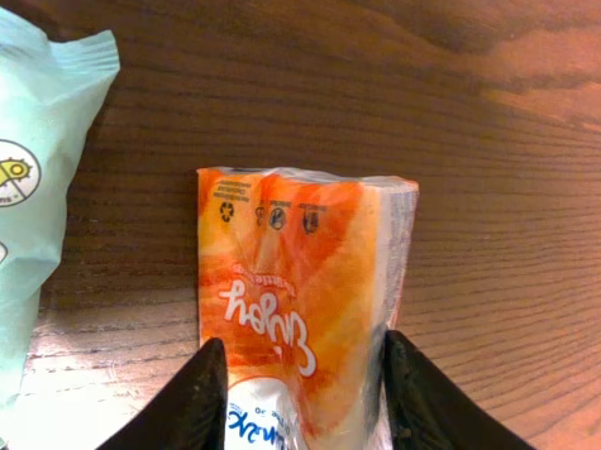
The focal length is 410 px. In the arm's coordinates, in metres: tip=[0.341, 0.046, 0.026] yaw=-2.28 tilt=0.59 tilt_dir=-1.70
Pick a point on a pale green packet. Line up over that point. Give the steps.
Pale green packet: at (0, 90)
Spot straight below the gripper: (295, 371)
Error right in the picture ≈ -0.053 m
Error up in the picture ≈ 0.060 m
Picture right, in the arm's axes = (cos(yaw), sin(yaw)) = (cos(-2.28), sin(-2.28)) = (-0.651, -0.759)
Picture up, in the arm's axes = (-sin(yaw), cos(yaw)) = (0.759, -0.651)
Move = error right · picture right + error up · picture up = -0.053 · (-0.651, -0.759) + 0.060 · (0.759, -0.651) = (0.080, 0.001) m
Goal = tip + move = (0.341, 0.046) + (0.080, 0.001) = (0.421, 0.047) m
Distance to move = √(0.080² + 0.001²) = 0.080 m
Lined up to begin with (within 0.02 m)? 0.080 ≥ 0.02, so no
